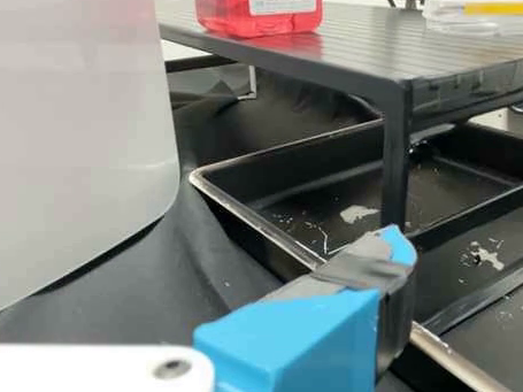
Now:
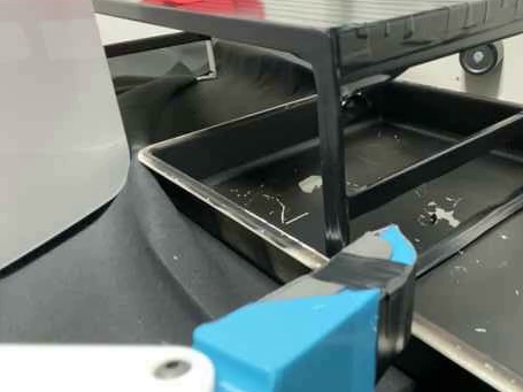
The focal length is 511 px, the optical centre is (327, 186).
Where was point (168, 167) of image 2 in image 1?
[217, 190]
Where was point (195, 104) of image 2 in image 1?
[238, 124]
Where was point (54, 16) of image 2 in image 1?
[125, 43]
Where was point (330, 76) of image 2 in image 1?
[400, 123]
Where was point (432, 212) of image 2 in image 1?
[476, 252]
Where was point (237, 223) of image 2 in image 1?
[287, 253]
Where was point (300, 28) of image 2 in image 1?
[373, 76]
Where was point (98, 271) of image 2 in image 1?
[147, 290]
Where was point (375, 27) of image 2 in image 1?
[446, 79]
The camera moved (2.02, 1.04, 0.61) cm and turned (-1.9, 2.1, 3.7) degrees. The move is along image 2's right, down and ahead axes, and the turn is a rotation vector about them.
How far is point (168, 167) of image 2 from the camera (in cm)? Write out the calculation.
Same point in image 1: (217, 190)
Lens distortion: small
With the camera's turn undone = (217, 190) rotated by (1.9, -2.1, -3.7) degrees = (197, 181)
Disparity in x = 197 - 168 = 29 px
Pixels from centre = 197 - 327 = -130 px
Depth = (focal length × move right - pixels from centre × move ahead) / disparity = (511 × 2.02 - (-130) × 0.61) / 29 = (1032.22 - (-79.3)) / 29 = 1111.52 / 29 = 38.3 cm
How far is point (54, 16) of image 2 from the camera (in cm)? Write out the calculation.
Same point in image 1: (125, 43)
Lens distortion: too large to triangulate
Depth ≈ 33.5 cm
